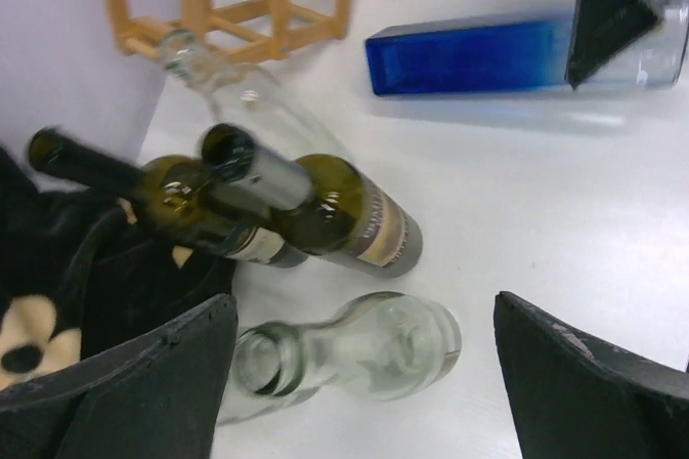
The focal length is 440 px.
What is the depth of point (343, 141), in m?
0.525
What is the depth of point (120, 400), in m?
0.079
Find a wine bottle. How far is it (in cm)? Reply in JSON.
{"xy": [385, 348], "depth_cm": 26.9}
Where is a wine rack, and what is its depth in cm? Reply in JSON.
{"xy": [140, 31], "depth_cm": 44.8}
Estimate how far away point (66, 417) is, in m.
0.065
